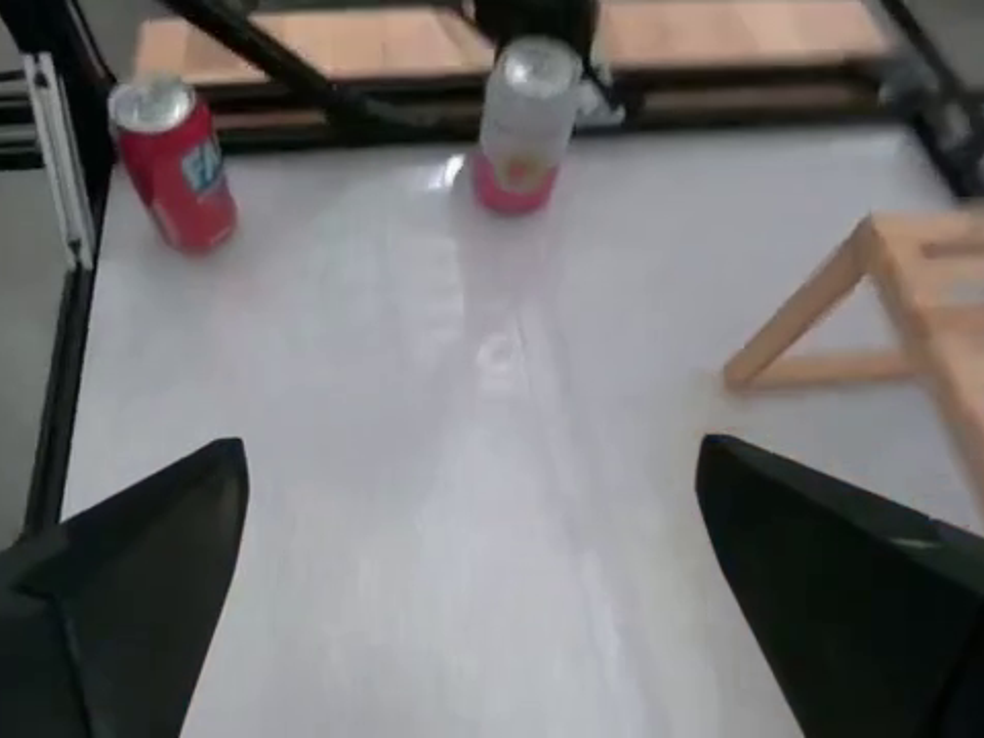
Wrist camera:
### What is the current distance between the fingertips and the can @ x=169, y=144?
38.6 cm

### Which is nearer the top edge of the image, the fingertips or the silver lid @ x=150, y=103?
the silver lid @ x=150, y=103

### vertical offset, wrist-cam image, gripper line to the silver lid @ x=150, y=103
up by 6.5 cm

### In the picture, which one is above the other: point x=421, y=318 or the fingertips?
point x=421, y=318

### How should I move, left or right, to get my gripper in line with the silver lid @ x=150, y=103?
left

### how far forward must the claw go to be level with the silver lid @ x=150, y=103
35.3 cm

